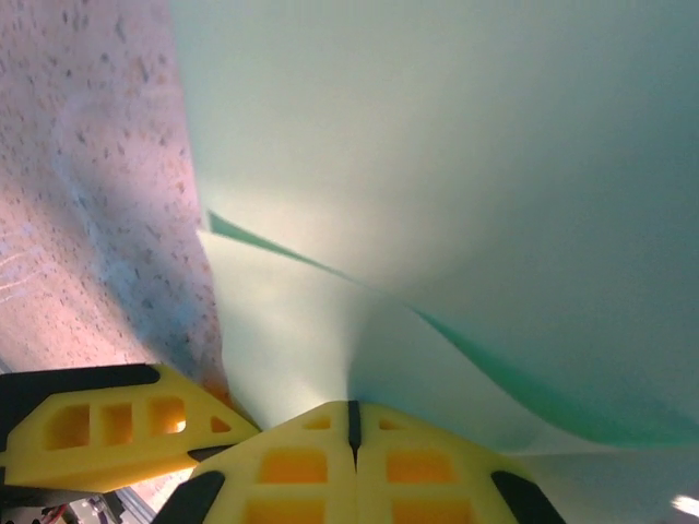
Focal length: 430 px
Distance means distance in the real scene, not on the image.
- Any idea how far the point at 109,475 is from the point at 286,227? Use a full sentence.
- The point at 109,475 and the point at 286,227 sit about 8.4cm from each other.
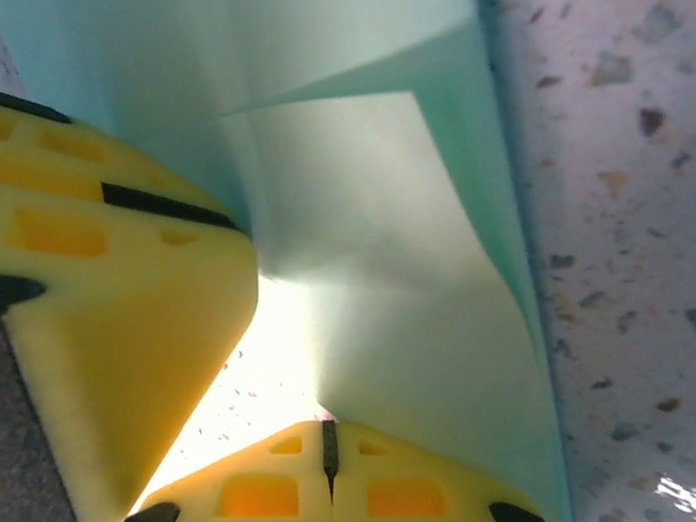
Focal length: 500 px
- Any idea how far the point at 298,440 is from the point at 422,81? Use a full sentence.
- The point at 298,440 and the point at 422,81 sit about 5.8cm from each other.
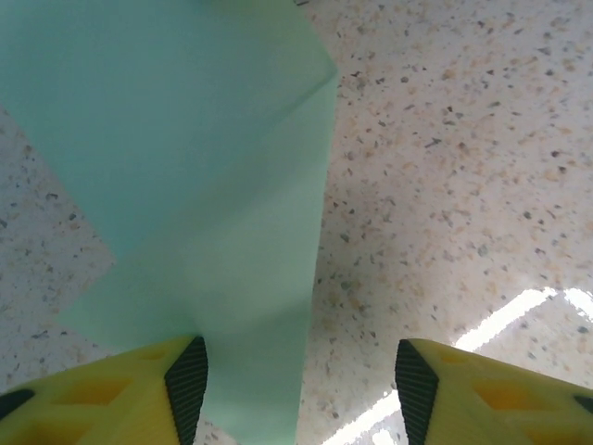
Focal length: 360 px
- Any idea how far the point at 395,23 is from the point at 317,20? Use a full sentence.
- The point at 395,23 and the point at 317,20 sit about 2.6cm from each other.
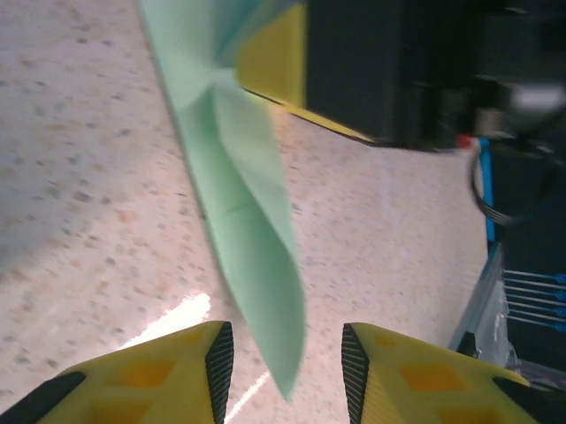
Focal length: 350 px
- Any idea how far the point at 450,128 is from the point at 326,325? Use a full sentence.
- The point at 450,128 and the point at 326,325 sit about 15.4cm from each other.
